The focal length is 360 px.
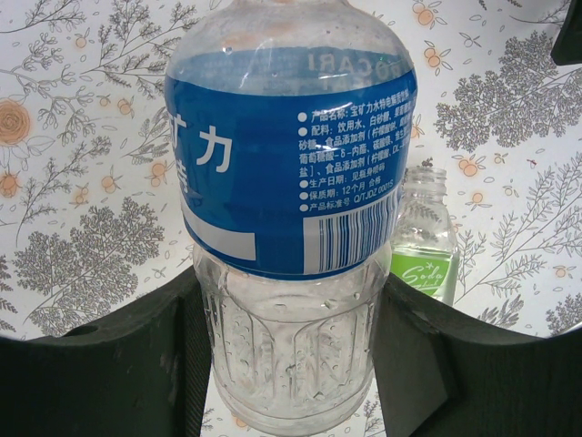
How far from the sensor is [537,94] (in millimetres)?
295

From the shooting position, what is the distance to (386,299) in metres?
0.11

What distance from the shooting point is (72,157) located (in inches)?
12.46

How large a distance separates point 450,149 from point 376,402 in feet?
0.76

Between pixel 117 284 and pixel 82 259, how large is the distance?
4.0 centimetres

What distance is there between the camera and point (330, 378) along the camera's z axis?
0.385 ft

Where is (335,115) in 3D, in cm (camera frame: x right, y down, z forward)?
(0.9, -2.0, 6.9)

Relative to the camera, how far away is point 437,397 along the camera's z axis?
0.07 metres

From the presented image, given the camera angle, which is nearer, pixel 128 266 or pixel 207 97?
pixel 207 97

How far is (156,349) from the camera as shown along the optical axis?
8.3 cm

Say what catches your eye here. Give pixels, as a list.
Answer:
- small clear bottle [426,237]
- clear plastic bottle [291,182]

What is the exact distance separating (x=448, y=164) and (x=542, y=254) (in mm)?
112

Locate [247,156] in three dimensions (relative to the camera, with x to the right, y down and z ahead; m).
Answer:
(-0.008, -0.013, 0.072)

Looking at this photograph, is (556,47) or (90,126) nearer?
(556,47)

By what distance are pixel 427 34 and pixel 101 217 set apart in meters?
0.33

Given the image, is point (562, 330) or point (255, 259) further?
point (562, 330)

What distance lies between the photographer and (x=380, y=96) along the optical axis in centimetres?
7.3

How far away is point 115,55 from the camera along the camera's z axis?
1.015 ft
